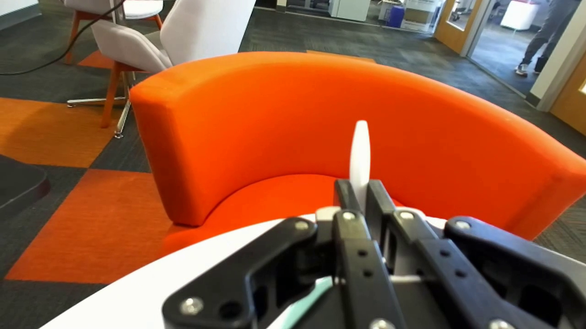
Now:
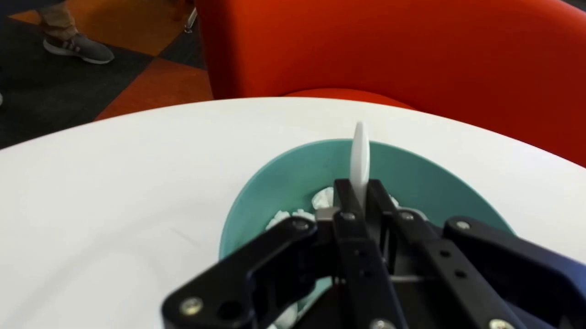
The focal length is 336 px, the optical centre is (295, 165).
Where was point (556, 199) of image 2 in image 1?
hidden
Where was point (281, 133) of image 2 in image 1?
hidden
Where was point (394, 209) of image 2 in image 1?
on the gripper
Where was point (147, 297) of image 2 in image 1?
out of view
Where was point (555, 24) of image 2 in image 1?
[441, 104]
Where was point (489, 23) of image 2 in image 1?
[392, 107]
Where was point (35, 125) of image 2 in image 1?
out of view
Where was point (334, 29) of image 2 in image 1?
[268, 130]
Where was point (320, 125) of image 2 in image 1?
hidden
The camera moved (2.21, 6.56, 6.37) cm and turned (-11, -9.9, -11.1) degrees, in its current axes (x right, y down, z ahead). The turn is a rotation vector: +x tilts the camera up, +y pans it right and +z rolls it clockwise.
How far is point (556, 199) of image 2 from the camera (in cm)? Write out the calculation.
Match in image 1: hidden, so can't triangulate
Depth ≈ 35.1 cm
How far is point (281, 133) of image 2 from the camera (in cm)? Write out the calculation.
Match in image 1: hidden, so can't triangulate
Depth ≈ 33.4 cm
